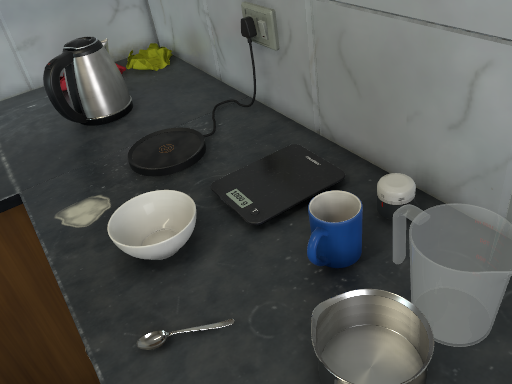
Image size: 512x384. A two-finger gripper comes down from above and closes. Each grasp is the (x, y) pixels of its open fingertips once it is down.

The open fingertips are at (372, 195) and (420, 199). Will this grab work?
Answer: Yes

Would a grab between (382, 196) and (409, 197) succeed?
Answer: No

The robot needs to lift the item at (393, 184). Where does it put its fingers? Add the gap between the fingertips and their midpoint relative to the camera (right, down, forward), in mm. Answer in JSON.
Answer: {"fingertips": [[370, 196], [421, 197]], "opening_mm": 82, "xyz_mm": [236, 8, 808]}

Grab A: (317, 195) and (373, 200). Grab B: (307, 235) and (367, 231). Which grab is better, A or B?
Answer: B

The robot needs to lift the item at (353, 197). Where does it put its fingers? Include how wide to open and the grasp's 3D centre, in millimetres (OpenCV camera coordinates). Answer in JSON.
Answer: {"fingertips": [[305, 228], [366, 227]], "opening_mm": 90, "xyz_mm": [120, 54, 717]}

